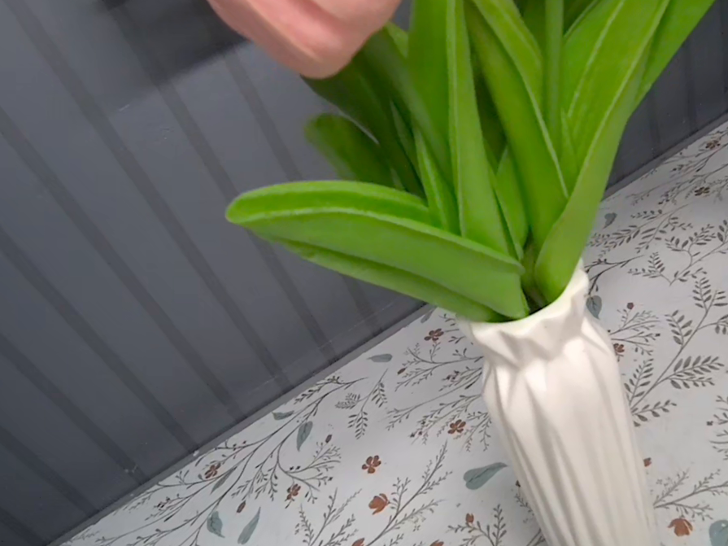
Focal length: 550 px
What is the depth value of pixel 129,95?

48.9 cm.

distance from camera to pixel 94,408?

55.7 cm.

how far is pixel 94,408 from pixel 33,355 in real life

6.7 cm.

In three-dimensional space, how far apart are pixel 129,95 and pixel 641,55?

43.3 cm.

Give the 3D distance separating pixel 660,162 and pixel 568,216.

50.5 cm.

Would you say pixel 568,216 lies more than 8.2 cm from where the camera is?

Yes.

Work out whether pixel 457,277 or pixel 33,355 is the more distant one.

Pixel 33,355.

